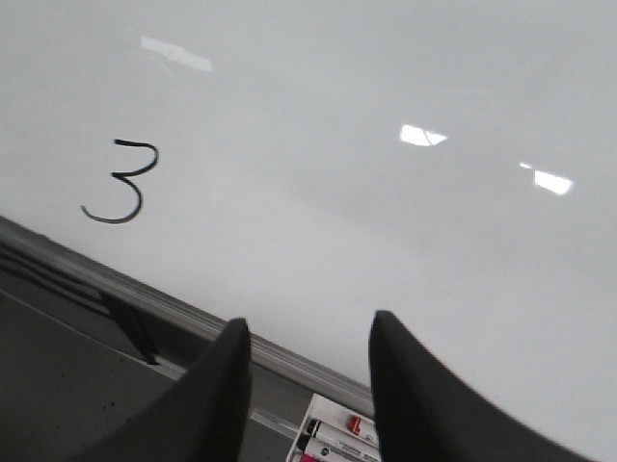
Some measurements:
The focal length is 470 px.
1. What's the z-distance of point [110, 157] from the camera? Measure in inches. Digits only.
13.4
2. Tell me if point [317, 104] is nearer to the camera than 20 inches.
Yep
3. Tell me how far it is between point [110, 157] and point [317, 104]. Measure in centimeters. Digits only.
16.1
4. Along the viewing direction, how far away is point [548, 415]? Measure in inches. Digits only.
11.5
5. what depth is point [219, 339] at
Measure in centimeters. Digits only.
10.1
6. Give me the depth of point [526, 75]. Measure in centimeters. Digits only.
24.0
